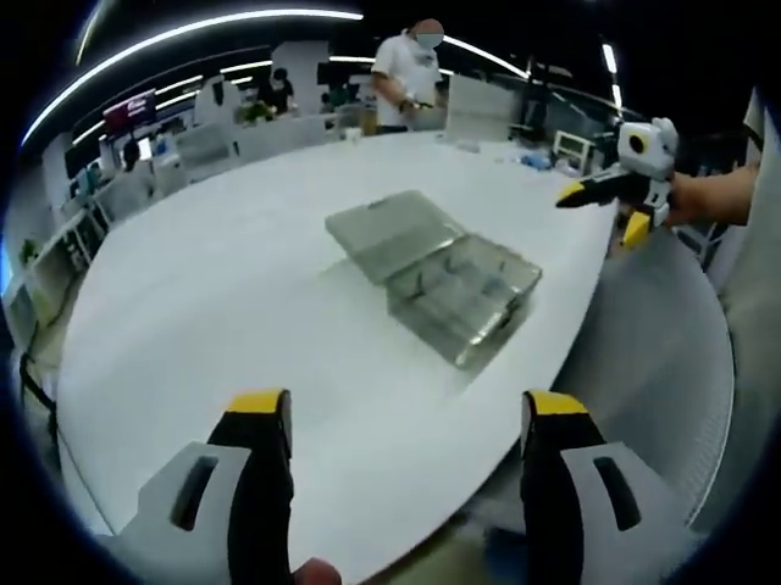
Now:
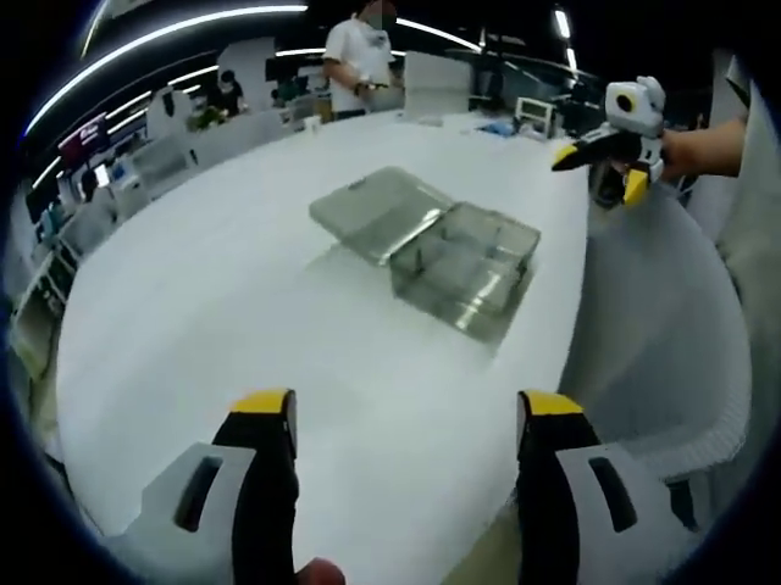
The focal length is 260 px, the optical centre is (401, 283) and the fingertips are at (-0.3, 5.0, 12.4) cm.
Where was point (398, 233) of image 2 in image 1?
[404, 256]
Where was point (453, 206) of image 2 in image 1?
[463, 236]
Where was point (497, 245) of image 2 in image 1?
[500, 278]
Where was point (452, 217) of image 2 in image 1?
[459, 247]
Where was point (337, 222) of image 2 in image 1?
[349, 238]
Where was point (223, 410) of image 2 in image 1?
[219, 406]
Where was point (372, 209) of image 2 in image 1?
[385, 229]
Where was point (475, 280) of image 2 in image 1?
[467, 311]
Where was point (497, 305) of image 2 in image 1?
[483, 337]
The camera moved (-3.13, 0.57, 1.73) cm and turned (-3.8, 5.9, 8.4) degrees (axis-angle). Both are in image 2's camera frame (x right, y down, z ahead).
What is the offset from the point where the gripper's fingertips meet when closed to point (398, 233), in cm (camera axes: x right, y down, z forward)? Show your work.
Match in image 1: (404, 256)
Lens distortion: small
Without the rotation = (404, 256) rotated by (3.8, -5.9, -8.4) degrees = (372, 240)
Disparity in x = 372 - 398 = -26 px
Pixels from centre = 372 - 401 = -29 px
Depth = (focal length * move right - pixels from centre * move ahead) / disparity = (260 * (-3.13) - (-29) * 1.73) / (-26) = (-813.8 - (-50.17)) / (-26) = -763.63 / (-26) = 29.4 cm
Right of the camera ~ -0.4 cm
Down from the camera ~ -5.8 cm
Offset = (right, down, depth) - fingertips = (-0.4, -5.8, 29.4) - (-0.3, 5.0, 12.4) = (-0.1, -10.8, 17.0) cm
Would the fingertips close on that exact spot? no
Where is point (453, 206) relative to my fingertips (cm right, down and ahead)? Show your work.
Match in image 1: (463, 236)
Lens distortion: small
Without the rotation = (463, 236) rotated by (3.8, -5.9, -8.4) degrees = (427, 212)
Disparity in x = 427 - 453 = -26 px
Pixels from centre = 427 - 401 = 26 px
Depth = (focal length * move right - pixels from centre * move ahead) / disparity = (260 * (-3.13) - 26 * 1.73) / (-26) = (-813.8 - 44.98) / (-26) = -858.78 / (-26) = 33.0 cm
Right of the camera ~ 6.8 cm
Down from the camera ~ -10.3 cm
Offset = (right, down, depth) - fingertips = (6.8, -10.3, 33.0) - (-0.3, 5.0, 12.4) = (7.1, -15.3, 20.6) cm
Would the fingertips close on that exact spot? no
